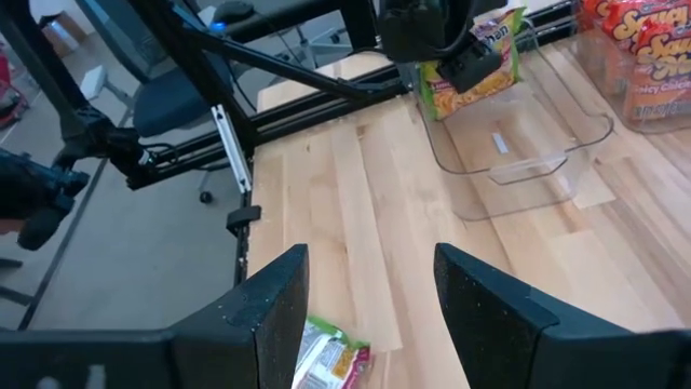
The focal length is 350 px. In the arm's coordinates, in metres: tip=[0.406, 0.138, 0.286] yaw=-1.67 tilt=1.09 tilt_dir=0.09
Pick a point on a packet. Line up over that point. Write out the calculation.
Packet: pixel (498, 30)
Spot straight below the gripper: below the picture
Error right in the picture: about 0.131 m
Error up in the picture: about 0.355 m
Picture right, in the arm's axes = (cos(yaw), sin(yaw)) = (cos(-1.67), sin(-1.67)) = (-0.099, -0.995)
Picture up, in the arm's axes = (-sin(yaw), cos(yaw)) = (0.995, -0.099)
Move = error right * picture right + error up * picture up = 0.131 * (-0.099, -0.995) + 0.355 * (0.995, -0.099) = (0.340, -0.165) m
Goal = tip + move = (0.406, 0.138) + (0.340, -0.165) = (0.746, -0.027) m
Distance to move = sqrt(0.340^2 + (-0.165)^2) = 0.378 m
Lined up before moving (within 0.02 m)? 0.378 >= 0.02, so no
